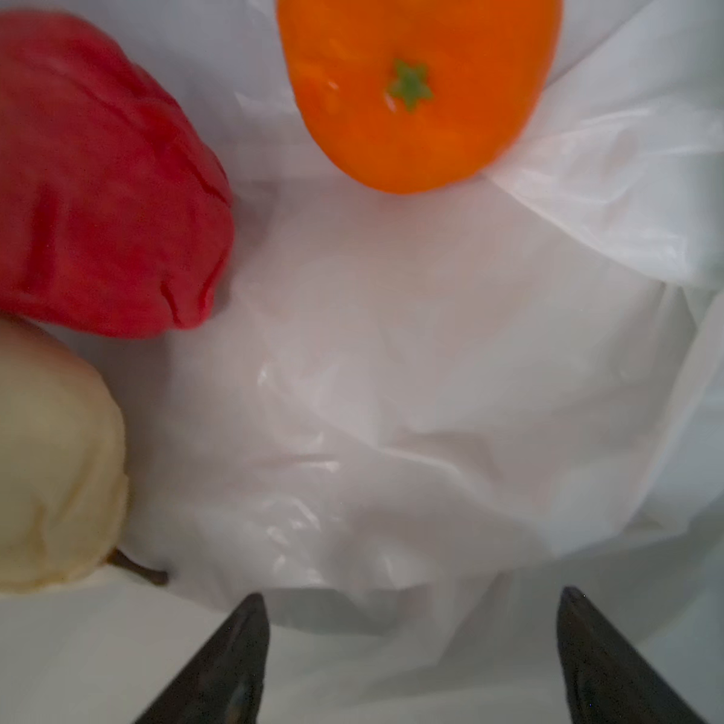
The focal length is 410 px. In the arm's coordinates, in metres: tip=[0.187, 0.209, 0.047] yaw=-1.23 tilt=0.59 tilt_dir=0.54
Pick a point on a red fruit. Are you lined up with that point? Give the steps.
Red fruit: pixel (49, 184)
Where the gripper would land: (415, 560)
Gap right in the image: about -0.074 m
Gap up in the image: about 0.089 m
Image right, in the arm's axes = (cos(yaw), sin(yaw)) = (cos(-1.23), sin(-1.23)) = (0.334, -0.942)
Image up, in the arm's axes = (-sin(yaw), cos(yaw)) = (0.942, 0.334)
Move = gap right * image right + gap up * image up = -0.074 * (0.334, -0.942) + 0.089 * (0.942, 0.334) = (0.059, 0.099) m
New position = tip + move = (0.187, 0.209) + (0.059, 0.099) = (0.246, 0.308) m
Distance to move = sqrt(0.059^2 + 0.099^2) = 0.115 m
Lined up (within 0.02 m)? 0.115 >= 0.02, so no
